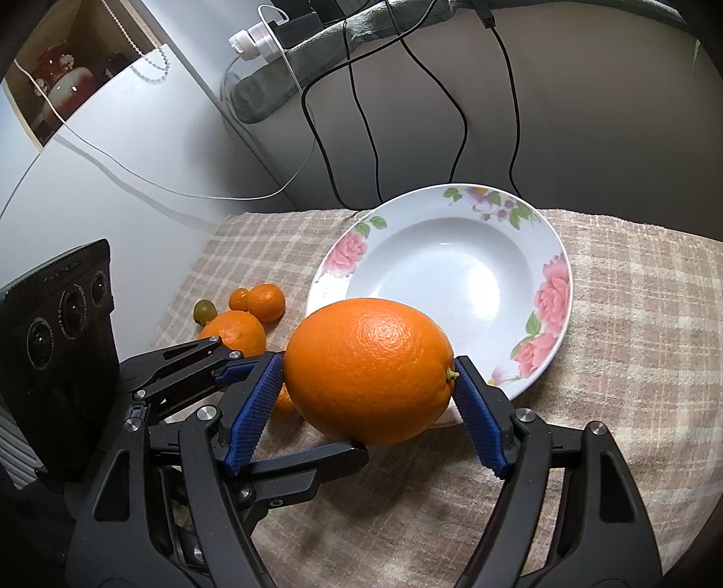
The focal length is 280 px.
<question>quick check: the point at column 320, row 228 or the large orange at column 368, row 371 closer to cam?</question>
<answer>The large orange at column 368, row 371.</answer>
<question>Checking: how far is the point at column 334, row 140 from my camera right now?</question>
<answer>Around 40.0 centimetres.</answer>
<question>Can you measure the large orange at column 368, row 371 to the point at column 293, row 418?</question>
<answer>Around 13.7 centimetres.</answer>
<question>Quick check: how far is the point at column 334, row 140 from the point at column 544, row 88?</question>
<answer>Around 31.8 centimetres.</answer>
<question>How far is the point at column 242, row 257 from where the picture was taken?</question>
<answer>Around 35.9 centimetres.</answer>
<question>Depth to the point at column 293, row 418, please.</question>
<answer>Around 18.9 centimetres.</answer>
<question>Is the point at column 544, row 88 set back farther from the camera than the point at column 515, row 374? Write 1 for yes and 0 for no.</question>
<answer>1</answer>
